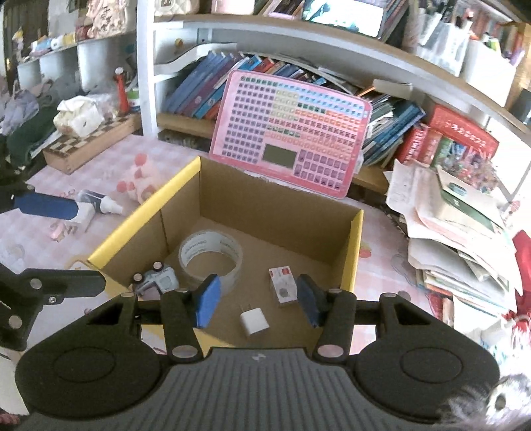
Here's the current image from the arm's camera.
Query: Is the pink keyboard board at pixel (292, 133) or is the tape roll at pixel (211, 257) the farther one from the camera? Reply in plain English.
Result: For the pink keyboard board at pixel (292, 133) versus the tape roll at pixel (211, 257), the deeper object is the pink keyboard board.
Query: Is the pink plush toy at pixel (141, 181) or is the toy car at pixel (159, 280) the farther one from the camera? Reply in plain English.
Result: For the pink plush toy at pixel (141, 181) versus the toy car at pixel (159, 280), the deeper object is the pink plush toy.
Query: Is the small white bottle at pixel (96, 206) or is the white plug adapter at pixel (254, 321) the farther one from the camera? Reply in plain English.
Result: For the small white bottle at pixel (96, 206) versus the white plug adapter at pixel (254, 321), the deeper object is the small white bottle.
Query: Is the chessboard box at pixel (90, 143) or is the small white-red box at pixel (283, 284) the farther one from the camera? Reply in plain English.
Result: For the chessboard box at pixel (90, 143) versus the small white-red box at pixel (283, 284), the deeper object is the chessboard box.
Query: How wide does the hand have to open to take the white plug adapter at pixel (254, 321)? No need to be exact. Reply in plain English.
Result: The span of the white plug adapter at pixel (254, 321) from edge to edge is 3 cm.
